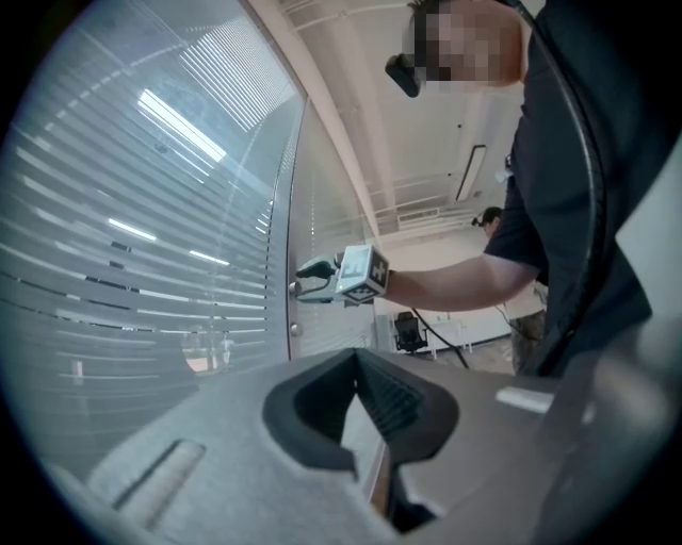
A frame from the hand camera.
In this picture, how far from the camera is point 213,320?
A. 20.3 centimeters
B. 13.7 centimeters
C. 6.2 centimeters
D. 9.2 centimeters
A.
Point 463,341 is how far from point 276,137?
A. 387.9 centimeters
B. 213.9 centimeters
A.
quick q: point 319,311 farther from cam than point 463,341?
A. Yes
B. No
B.
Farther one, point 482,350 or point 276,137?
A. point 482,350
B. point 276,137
A.
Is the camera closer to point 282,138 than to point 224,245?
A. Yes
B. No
B.
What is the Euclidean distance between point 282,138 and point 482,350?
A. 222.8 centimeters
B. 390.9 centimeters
B.
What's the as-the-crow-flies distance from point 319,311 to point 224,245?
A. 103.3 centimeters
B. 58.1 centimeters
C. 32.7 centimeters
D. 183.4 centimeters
C.
